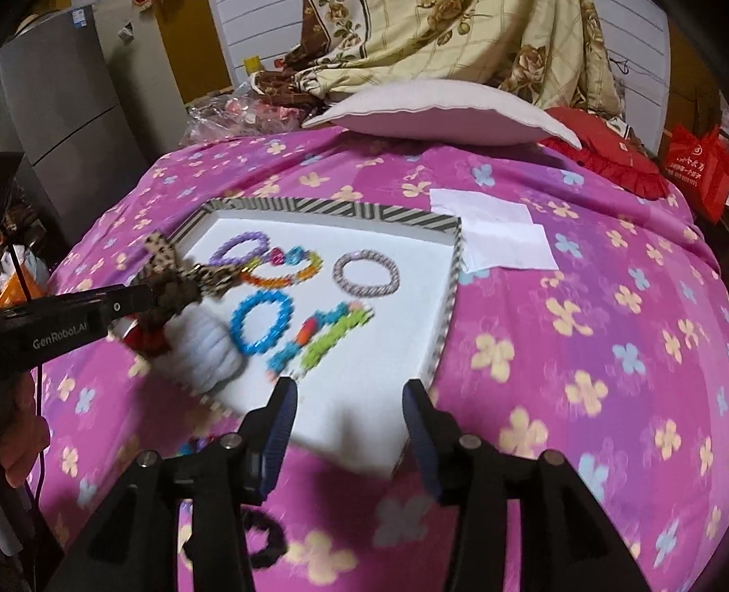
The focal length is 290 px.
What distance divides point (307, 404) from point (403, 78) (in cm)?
79.6

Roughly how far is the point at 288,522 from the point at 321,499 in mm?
28

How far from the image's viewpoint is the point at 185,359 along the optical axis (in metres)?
0.18

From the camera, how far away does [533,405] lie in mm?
174

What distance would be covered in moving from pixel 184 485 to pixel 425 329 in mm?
197

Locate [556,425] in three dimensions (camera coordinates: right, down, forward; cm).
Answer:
(14.1, 9.0, 16.1)

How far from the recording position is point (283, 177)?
40.1 cm

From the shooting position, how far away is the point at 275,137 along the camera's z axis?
61.7cm

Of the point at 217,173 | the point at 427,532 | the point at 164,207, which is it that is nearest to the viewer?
the point at 427,532

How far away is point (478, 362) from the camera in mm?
201

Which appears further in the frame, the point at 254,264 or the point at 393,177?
the point at 393,177

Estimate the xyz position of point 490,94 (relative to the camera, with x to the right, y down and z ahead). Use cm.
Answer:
(20.1, -31.6, 34.1)

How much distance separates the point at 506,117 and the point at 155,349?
0.52 metres

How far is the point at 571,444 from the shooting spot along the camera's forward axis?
15.0cm

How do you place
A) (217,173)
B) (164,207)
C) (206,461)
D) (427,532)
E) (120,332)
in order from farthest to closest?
1. (217,173)
2. (164,207)
3. (120,332)
4. (427,532)
5. (206,461)

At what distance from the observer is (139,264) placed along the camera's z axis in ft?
1.12

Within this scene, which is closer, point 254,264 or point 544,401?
point 544,401

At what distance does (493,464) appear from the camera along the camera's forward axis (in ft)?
0.21

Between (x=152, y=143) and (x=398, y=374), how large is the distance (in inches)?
75.78

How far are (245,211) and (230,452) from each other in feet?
1.12

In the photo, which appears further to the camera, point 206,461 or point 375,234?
point 375,234

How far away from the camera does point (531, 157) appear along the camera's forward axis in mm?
405

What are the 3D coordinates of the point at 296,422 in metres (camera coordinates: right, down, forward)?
(-0.047, 0.088, 0.185)
